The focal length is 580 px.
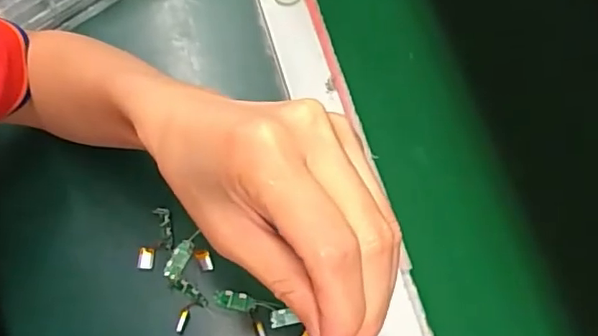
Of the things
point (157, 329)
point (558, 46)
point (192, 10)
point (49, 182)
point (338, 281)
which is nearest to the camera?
point (338, 281)

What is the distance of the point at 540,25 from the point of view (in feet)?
3.36

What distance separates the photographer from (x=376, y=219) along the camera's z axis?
19.2cm

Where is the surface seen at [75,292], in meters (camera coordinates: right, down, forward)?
(-0.157, 0.088, 0.407)

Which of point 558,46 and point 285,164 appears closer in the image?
point 285,164

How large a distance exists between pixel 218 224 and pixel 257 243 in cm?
1.7

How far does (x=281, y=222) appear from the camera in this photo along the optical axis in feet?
0.59

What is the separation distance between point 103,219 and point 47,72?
0.387ft

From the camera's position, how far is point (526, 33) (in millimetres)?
1047

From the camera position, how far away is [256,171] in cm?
18.6

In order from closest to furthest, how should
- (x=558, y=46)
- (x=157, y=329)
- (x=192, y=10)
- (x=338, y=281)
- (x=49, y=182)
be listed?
(x=338, y=281), (x=157, y=329), (x=49, y=182), (x=192, y=10), (x=558, y=46)

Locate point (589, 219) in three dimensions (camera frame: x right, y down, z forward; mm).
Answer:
(461, 82, 918)

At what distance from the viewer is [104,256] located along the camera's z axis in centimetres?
41.7

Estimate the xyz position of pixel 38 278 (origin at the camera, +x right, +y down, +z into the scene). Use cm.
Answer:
(-18.6, 7.9, 41.2)

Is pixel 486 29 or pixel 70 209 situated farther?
pixel 486 29

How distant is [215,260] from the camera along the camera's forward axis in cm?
41.1

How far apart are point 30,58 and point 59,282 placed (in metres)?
0.16

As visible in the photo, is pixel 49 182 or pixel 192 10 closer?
pixel 49 182

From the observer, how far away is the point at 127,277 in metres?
0.41

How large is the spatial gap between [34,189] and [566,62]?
0.90m

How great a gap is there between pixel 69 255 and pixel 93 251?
1.8 centimetres

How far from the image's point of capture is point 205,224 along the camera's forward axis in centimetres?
21.6
